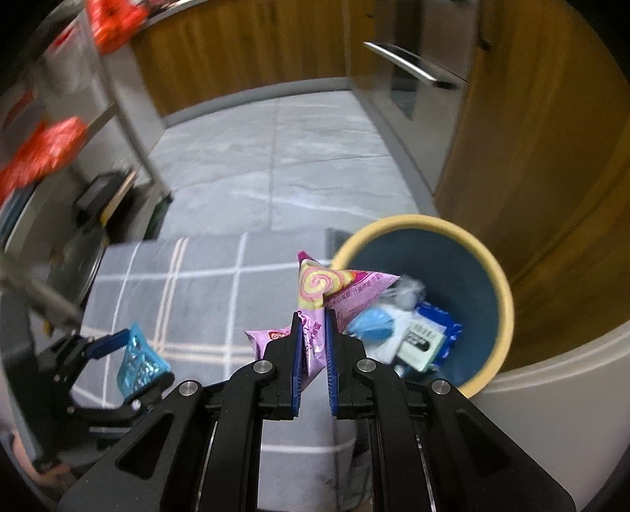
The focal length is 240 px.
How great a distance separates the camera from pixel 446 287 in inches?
14.95

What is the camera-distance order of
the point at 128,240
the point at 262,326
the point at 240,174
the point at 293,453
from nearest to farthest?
the point at 293,453, the point at 262,326, the point at 128,240, the point at 240,174

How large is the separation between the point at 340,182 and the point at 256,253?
19.53 inches

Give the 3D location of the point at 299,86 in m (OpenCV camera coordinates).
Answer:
(-0.093, -1.020, 1.156)

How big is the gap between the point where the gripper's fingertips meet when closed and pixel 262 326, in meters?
0.190

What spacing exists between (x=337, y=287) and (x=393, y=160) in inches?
32.34

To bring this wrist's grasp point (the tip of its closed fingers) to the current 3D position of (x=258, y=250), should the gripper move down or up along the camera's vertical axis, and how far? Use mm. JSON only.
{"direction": "up", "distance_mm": 51}

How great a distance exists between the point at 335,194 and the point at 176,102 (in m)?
1.258

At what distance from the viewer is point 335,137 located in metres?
0.909

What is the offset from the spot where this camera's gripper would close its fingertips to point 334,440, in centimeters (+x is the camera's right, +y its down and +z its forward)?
(2.0, 16.8, 8.8)

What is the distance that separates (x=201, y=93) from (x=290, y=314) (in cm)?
146.9

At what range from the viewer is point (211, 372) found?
0.888 feet

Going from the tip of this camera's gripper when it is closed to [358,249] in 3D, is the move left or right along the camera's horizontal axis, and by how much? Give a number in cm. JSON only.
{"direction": "right", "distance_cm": 5.4}

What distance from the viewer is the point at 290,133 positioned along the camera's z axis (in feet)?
3.131

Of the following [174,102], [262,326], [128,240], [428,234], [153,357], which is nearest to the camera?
[153,357]

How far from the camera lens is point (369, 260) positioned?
36.0 centimetres

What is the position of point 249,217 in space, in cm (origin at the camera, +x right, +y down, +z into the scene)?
(-20.2, -12.9, 71.0)

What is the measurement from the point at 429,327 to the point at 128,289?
0.538 metres

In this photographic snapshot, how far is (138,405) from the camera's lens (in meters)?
0.117

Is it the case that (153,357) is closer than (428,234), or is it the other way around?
(153,357)

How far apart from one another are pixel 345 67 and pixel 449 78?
1057 mm

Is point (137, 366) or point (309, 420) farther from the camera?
point (309, 420)

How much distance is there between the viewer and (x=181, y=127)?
119.0 cm

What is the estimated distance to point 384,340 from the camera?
37.0cm

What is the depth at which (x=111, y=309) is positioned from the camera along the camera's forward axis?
32.4 cm

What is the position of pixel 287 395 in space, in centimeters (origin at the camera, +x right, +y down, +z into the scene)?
(-0.9, 4.1, 6.5)

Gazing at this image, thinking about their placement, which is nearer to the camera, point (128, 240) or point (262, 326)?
point (262, 326)
